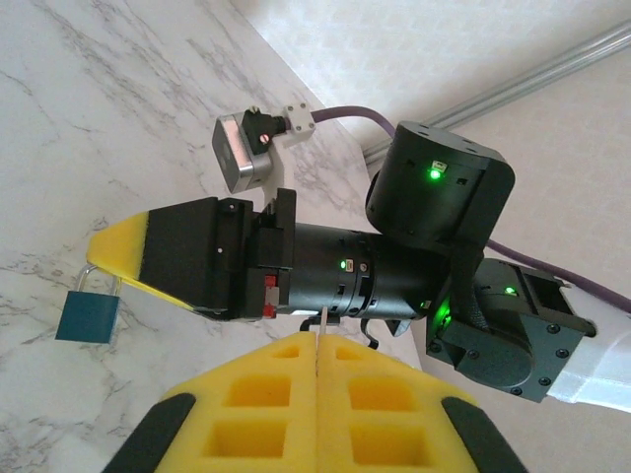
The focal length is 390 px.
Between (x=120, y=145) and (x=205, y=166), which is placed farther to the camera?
(x=205, y=166)

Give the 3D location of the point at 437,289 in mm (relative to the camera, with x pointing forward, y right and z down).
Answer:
(235, 75, 33)

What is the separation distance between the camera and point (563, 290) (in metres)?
0.242

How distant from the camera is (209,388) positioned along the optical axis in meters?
0.067

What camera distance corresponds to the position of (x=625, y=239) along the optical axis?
2.200 feet

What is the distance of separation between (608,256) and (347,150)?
525 millimetres

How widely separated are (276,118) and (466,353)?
0.173 metres

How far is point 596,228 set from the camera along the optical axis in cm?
69.6

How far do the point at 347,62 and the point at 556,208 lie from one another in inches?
19.16

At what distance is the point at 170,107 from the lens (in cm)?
35.5

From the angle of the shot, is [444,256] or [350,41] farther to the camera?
[350,41]

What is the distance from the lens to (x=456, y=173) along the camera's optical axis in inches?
7.62

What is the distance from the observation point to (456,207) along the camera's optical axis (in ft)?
0.664

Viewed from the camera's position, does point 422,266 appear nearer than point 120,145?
Yes

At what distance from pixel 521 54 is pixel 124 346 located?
0.859m

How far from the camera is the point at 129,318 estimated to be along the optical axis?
0.243 metres

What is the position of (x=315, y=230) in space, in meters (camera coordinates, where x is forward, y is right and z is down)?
(0.227, 0.001, -0.003)

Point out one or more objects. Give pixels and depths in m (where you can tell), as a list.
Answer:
- key [320, 323]
- blue lock [90, 315]: 0.194 m
